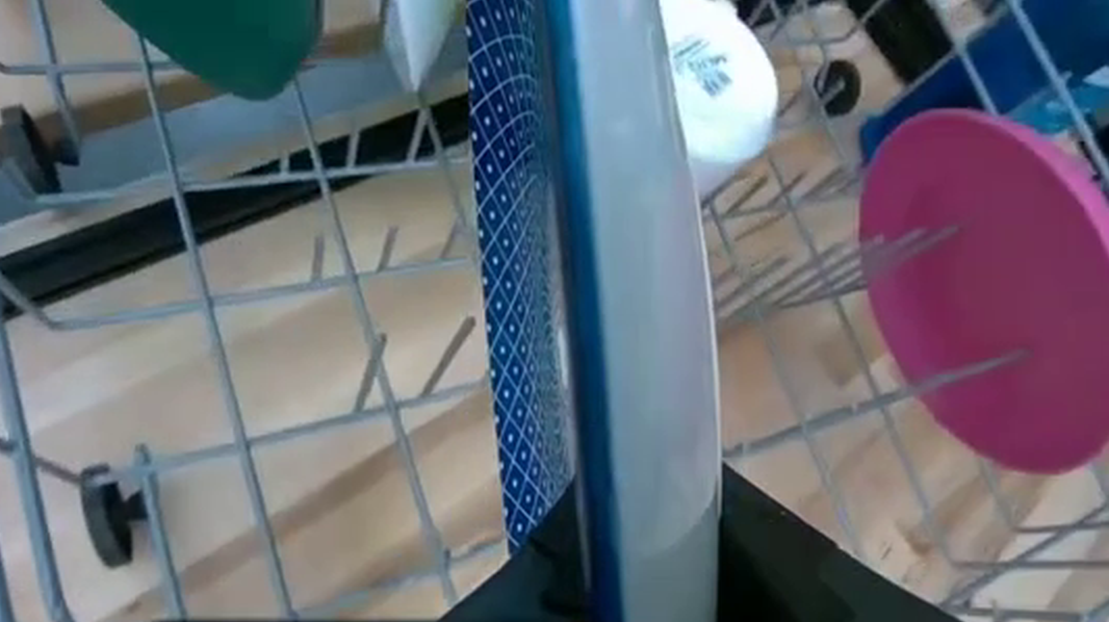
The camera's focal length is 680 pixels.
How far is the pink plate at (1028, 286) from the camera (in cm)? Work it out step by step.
Actual size ≈ 18.3 cm
Edge pixels: (920, 115), (1091, 457)
Size in the image = √((1091 - 920)² + (457 - 115)²) = 382 px
Depth = focal length · actual size / size in the image = 680 · 18.3 / 382 = 32.6 cm
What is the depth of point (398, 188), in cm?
39.3
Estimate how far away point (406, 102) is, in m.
0.396
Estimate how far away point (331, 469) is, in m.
0.338
